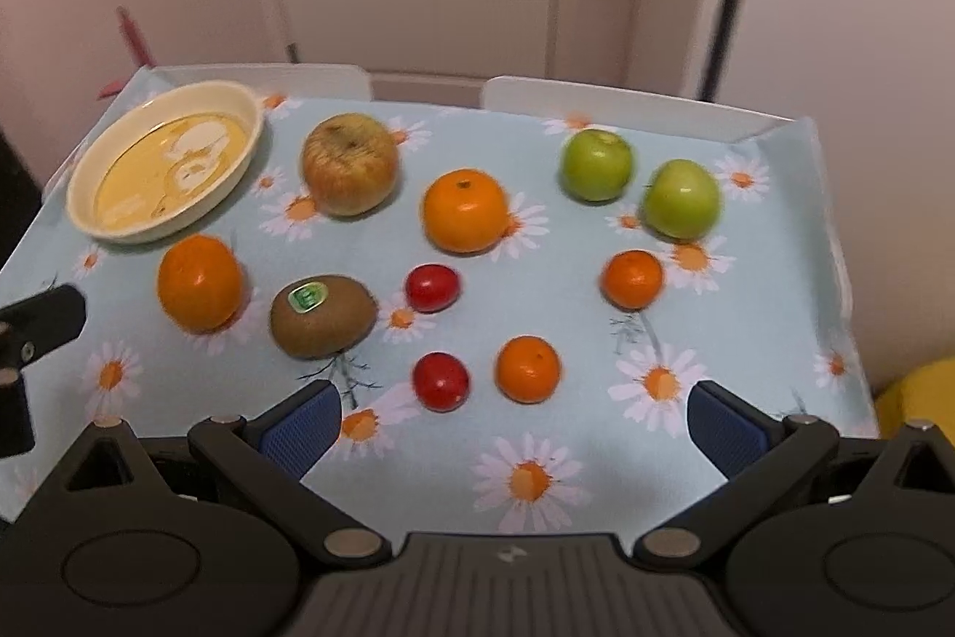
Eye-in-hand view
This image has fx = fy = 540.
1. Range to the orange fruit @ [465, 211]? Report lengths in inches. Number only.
13.4
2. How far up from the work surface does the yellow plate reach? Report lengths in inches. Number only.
1.3
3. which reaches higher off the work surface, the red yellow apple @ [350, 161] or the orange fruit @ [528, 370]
red yellow apple
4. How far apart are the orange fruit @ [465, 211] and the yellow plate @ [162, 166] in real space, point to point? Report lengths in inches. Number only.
12.0
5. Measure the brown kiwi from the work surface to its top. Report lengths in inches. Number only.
1.5
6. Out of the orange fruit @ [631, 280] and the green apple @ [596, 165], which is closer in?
orange fruit
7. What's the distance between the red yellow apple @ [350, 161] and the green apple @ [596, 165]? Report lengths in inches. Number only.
6.5
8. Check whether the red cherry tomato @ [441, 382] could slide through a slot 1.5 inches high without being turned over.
yes
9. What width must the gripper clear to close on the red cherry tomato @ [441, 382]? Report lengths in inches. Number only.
1.3
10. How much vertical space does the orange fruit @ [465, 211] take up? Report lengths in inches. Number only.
1.6
